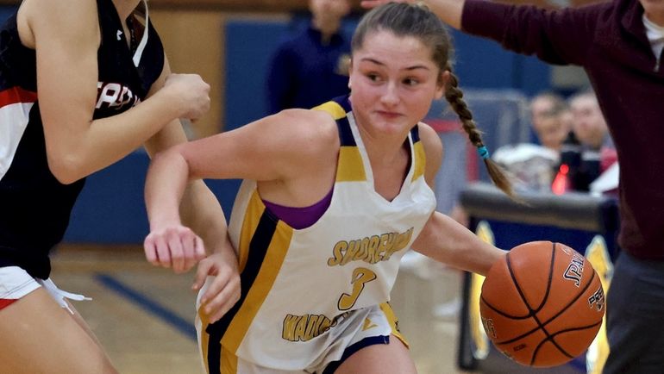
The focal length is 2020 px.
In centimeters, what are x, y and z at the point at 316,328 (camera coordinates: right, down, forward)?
(-5, 44, 623)

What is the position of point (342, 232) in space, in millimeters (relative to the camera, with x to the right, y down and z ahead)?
(31, 131, 5841)

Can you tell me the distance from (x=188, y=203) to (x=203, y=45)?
1531cm

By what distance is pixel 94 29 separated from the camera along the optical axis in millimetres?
4948

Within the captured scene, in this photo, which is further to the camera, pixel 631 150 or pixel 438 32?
pixel 631 150

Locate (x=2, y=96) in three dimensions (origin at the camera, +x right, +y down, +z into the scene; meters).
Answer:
(-0.83, -0.23, 5.07)

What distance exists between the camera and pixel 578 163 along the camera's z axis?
41.2ft

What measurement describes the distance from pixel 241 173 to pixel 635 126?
208 cm

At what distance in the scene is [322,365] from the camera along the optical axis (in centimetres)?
631

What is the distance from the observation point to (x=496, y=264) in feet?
21.4

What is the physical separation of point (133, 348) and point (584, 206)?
3.75 m

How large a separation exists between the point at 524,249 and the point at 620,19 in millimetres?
1323

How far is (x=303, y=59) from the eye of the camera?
15.1 m

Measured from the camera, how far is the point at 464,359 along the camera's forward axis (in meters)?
12.3

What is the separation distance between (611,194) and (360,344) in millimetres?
5031

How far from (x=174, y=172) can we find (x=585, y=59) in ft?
8.96

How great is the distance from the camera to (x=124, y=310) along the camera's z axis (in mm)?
15683

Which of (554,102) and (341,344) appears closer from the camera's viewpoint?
(341,344)

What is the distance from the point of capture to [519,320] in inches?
250

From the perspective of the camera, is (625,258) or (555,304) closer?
(555,304)

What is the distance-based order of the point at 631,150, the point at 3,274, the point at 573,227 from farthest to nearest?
the point at 573,227 > the point at 631,150 > the point at 3,274

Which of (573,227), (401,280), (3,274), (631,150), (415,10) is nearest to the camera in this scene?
(3,274)

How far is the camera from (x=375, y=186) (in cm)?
606
